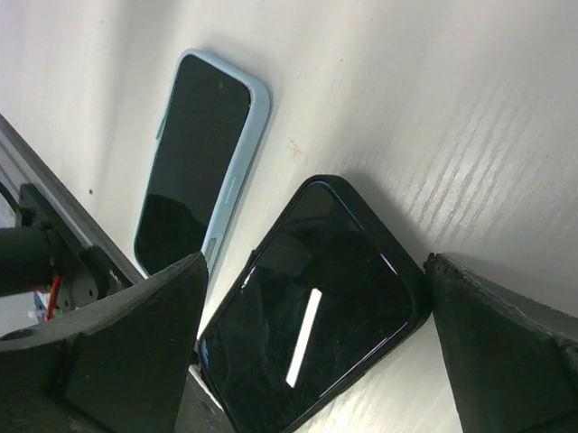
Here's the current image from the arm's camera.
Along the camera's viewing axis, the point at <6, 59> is 47.2 centimetres out.
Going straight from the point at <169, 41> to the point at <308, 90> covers 12.5 centimetres.
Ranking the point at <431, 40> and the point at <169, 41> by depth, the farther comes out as the point at <169, 41>.
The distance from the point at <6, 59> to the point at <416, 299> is 53.9 centimetres.
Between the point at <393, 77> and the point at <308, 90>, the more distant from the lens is the point at <308, 90>.
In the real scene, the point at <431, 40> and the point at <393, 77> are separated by 1.9 centimetres, point to point.
